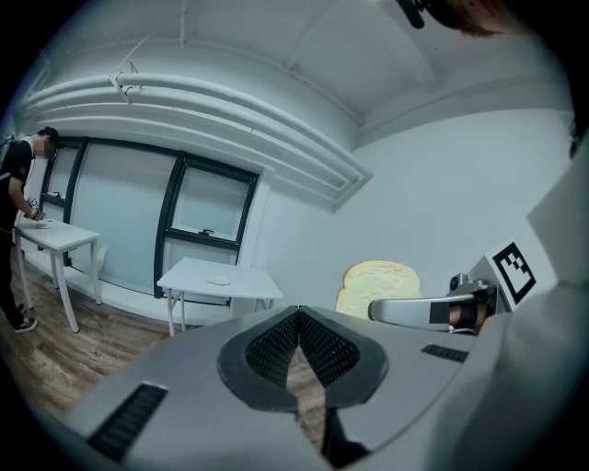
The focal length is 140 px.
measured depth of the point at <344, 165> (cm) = 119.7
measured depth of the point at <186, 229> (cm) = 120.1
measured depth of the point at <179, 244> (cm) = 118.7
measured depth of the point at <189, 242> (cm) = 122.8
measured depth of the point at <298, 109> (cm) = 111.9
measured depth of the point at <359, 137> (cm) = 139.4
